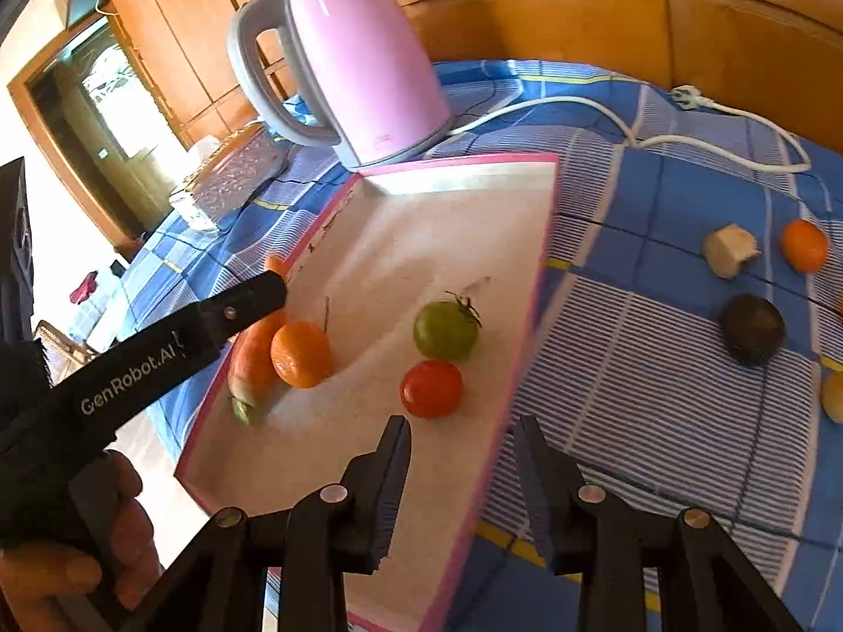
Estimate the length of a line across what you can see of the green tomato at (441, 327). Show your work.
Actual size: about 3.3 cm
Edges: (413, 323), (478, 334)
Size in pixels = sqrt((478 - 413)^2 + (334 - 323)^2) = 66 px
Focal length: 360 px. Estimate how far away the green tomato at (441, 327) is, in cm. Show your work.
Distance = focal length * actual size / size in pixels = 360 * 3.3 / 66 = 18.0 cm
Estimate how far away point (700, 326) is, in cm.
17.3
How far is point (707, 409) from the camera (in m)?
0.147
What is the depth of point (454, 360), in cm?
18.3
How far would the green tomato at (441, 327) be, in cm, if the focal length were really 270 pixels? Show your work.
Distance = focal length * actual size / size in pixels = 270 * 3.3 / 66 = 13.5 cm
